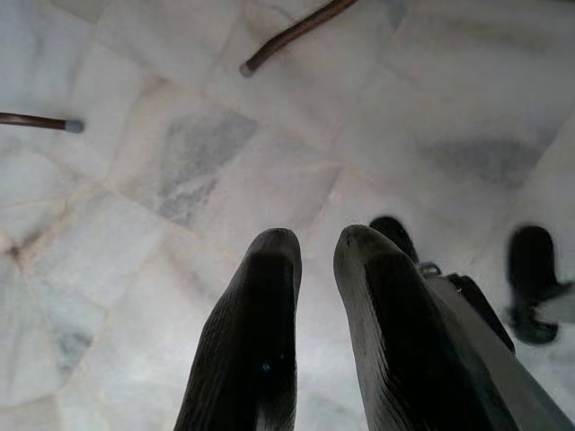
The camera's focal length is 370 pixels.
<question>What's the distance from my viewpoint to the pale tiled floor seen at x=180, y=170, in cm?</question>
<answer>70.7</answer>
<question>Give the depth of the spot at pixel x=560, y=221 relative to the camera. Report lengths in cm.</question>
<answer>59.7</answer>
<question>Quick one: depth of the spot at pixel x=56, y=151, in cm?</question>
<answer>77.6</answer>
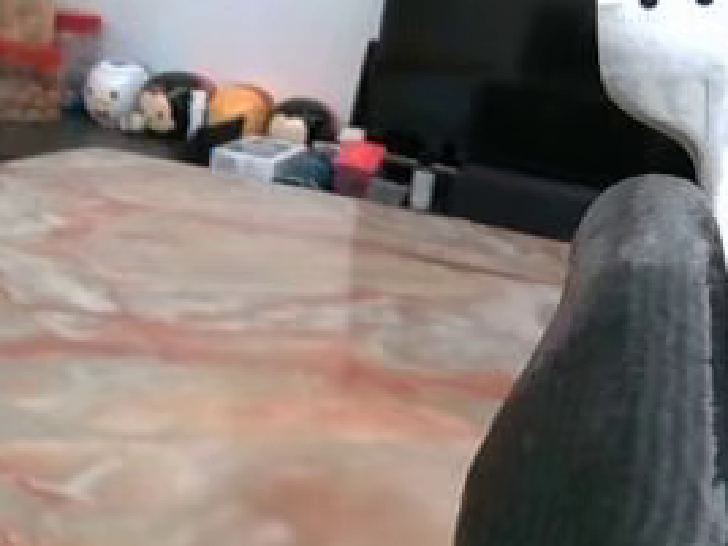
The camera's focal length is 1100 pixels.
<question>What's the distance from my viewpoint to the fork seen at x=707, y=52, in cm?</question>
<answer>11.0</answer>
<question>Give the depth of the spot at pixel x=126, y=411 relative to the camera. Report lengths in cm.</question>
<answer>46.0</answer>
<question>Quick one: depth of the spot at pixel x=1, y=275, in cm?</question>
<answer>60.9</answer>
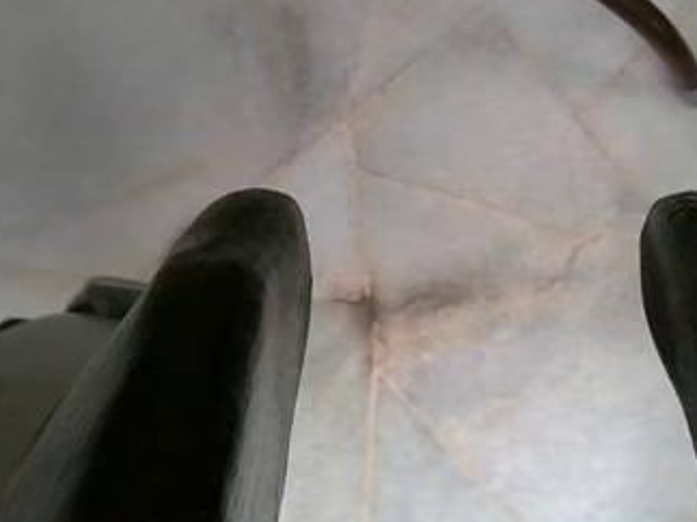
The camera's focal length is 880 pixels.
<question>What's the distance from my viewpoint to the marble floor seen at x=89, y=16, in cm?</question>
<answer>62.0</answer>
<question>Give the depth of the spot at pixel x=510, y=162 relative to the camera. Report lengths in cm.</question>
<answer>64.9</answer>
<question>Quick one: depth of the spot at pixel x=551, y=218, in cm?</question>
<answer>65.3</answer>
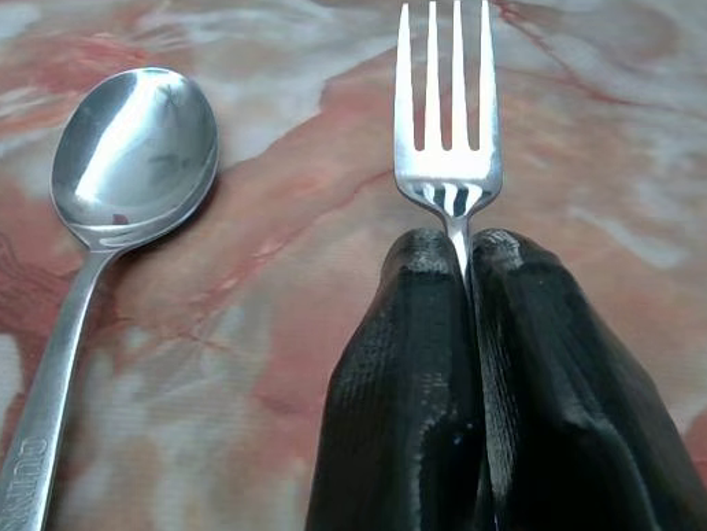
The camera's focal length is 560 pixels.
<question>What's the distance from my viewpoint to the fork seen at x=448, y=168, in cm?</question>
<answer>13.1</answer>
<question>Give the depth of the spoon seen at x=128, y=158 relative to the camera. Report lengths in cm.</question>
<answer>14.8</answer>
<question>Quick one: depth of the spot at pixel x=525, y=327, in cm?</question>
<answer>6.5</answer>
